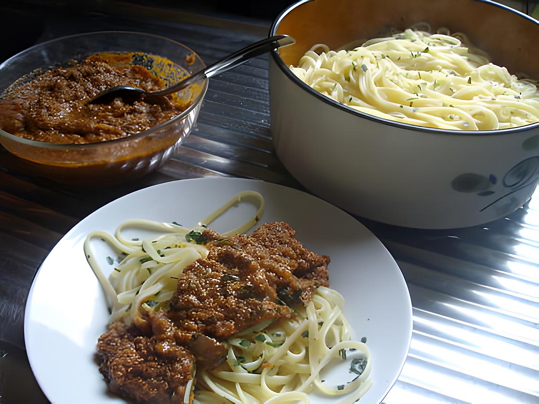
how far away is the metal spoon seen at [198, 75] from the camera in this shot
Relative to the camera, the metal spoon seen at [198, 75] sits at a depth of 64.6 cm.
